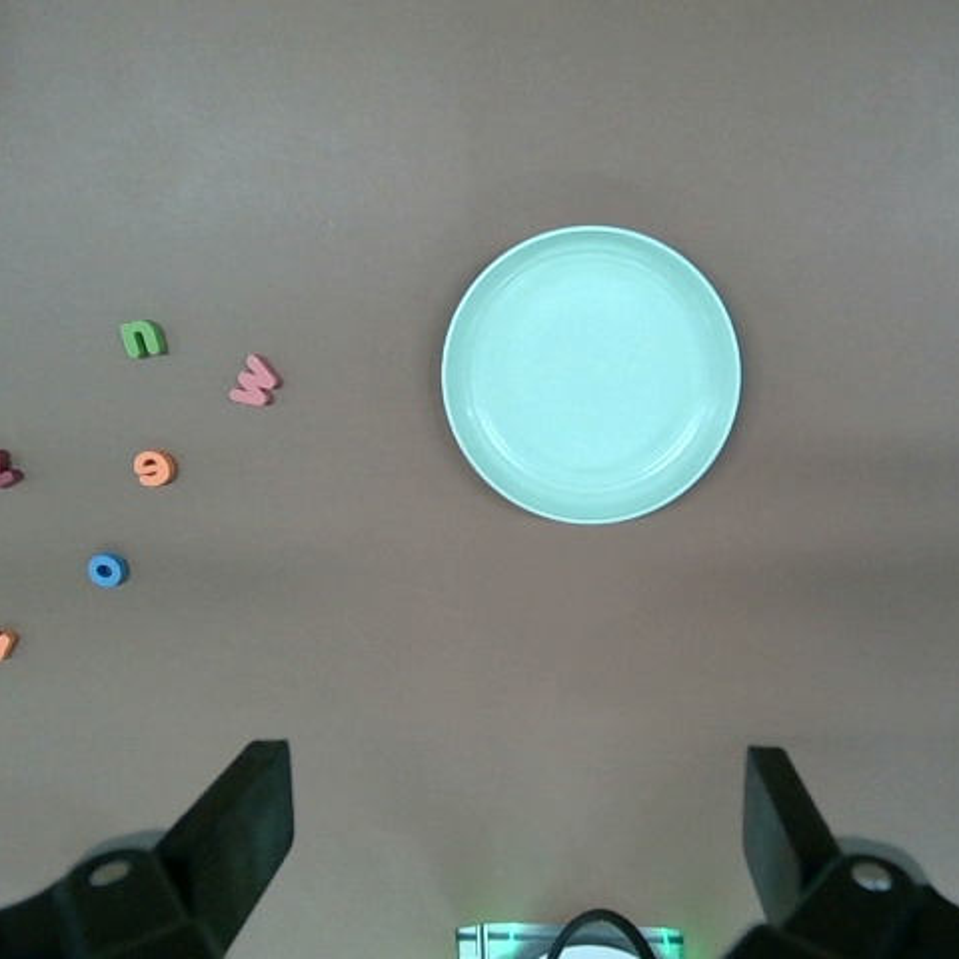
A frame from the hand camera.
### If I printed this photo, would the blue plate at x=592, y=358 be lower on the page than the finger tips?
No.

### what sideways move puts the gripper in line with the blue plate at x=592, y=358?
It comes to 1.0 in right.

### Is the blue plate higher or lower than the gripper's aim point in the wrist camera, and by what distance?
Just 4.0 in up.

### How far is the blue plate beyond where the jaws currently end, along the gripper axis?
I'd say 15.0 in.

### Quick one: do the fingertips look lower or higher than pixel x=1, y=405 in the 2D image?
The fingertips are lower in the 2D image.

